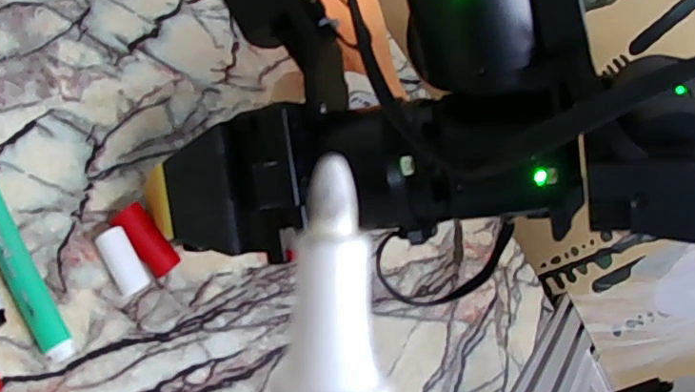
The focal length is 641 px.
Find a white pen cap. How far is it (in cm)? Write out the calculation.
Position in the image: (123, 262)
Edges: (105, 231), (139, 291)
Size in pixels = sqrt((139 - 105)^2 + (291 - 231)^2) = 69 px
True size ≈ 3.2 cm
Distance from the camera = focal length * true size / size in pixels = 641 * 3.2 / 69 = 29.7 cm
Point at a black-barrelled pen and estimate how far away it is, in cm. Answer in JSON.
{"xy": [327, 372], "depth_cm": 5.8}
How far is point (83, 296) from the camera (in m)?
0.28
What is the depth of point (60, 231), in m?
0.28
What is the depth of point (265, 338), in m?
0.35
